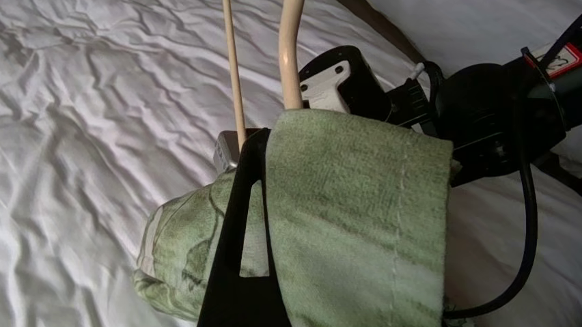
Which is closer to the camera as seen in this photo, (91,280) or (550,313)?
(91,280)

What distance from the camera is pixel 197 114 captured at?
629 mm

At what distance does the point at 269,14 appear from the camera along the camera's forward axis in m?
0.79

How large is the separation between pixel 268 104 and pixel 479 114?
40.2 cm

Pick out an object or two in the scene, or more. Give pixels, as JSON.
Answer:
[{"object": "hanger", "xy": [290, 48]}, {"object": "shirt", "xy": [357, 219]}]

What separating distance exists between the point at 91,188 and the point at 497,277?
0.52 m

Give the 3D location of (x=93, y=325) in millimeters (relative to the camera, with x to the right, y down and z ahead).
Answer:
(-202, 166, 434)

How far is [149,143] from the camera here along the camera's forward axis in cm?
58.7

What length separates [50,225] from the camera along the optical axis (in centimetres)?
48.5

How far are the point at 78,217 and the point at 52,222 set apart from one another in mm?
29

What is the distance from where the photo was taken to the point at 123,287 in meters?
0.47

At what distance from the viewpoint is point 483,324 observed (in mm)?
534

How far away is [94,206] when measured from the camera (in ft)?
1.68

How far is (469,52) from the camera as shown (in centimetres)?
120.7

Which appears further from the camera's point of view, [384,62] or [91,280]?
[384,62]

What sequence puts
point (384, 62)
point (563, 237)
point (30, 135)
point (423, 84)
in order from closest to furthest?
1. point (423, 84)
2. point (30, 135)
3. point (563, 237)
4. point (384, 62)

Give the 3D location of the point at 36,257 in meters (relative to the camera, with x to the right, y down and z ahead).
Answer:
(-0.281, 0.104, 0.461)
